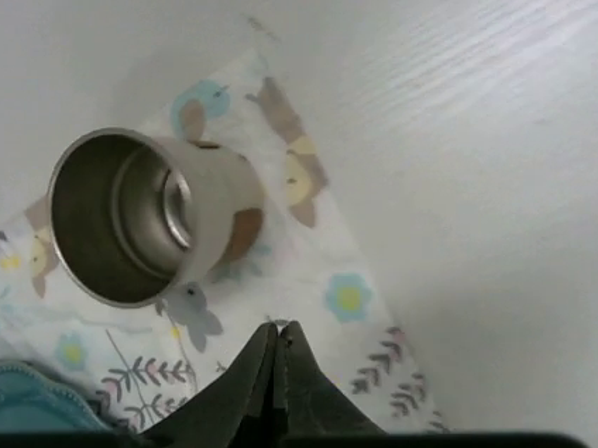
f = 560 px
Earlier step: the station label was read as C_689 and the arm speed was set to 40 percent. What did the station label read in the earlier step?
The station label read C_689.
What's the depth to pixel column 463, row 364?
Around 27.4cm.
distance from camera to the cup located at column 136, row 217?
About 28.3cm.
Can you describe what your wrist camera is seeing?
A cup lies on its side on a patterned cloth or mat over a pale surface, with a teal object in the lower left corner and dark gripper fingers at the bottom edge.
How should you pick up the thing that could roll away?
Grip it gently by its rim or across its sides, keeping it steady so it doesn't roll.
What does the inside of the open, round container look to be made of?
Shiny metal
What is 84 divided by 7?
Twelve
